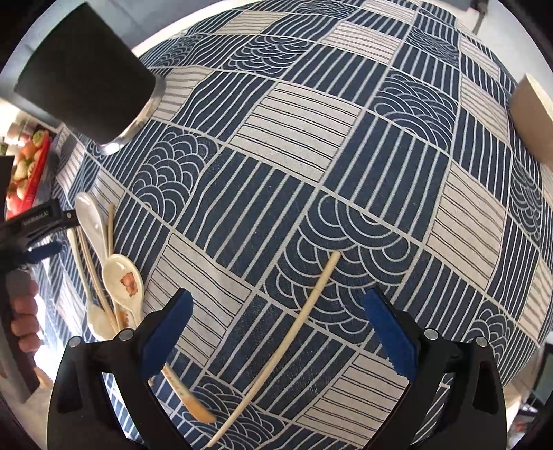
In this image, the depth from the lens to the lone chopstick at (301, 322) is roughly 12.3 centimetres.
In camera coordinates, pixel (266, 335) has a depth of 12.6 centimetres.
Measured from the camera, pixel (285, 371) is 12.0 centimetres away.
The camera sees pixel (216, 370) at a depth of 12.7 centimetres.
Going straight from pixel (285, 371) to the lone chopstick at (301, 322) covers 3.8 centimetres.
